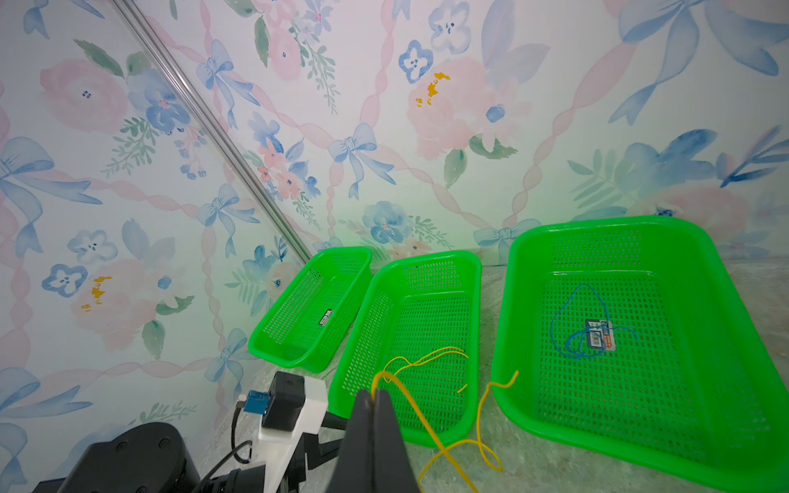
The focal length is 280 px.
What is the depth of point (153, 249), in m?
0.683
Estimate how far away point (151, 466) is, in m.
0.185
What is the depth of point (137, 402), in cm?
64.2
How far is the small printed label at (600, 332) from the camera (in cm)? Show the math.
Actual size: about 4.8 cm
Edges: (599, 320), (602, 350)
Apparent size = sqrt((602 - 599)^2 + (350 - 320)^2) = 30 px
Depth = focal length * actual size / apparent size = 280 * 4.8 / 30 = 44.8 cm
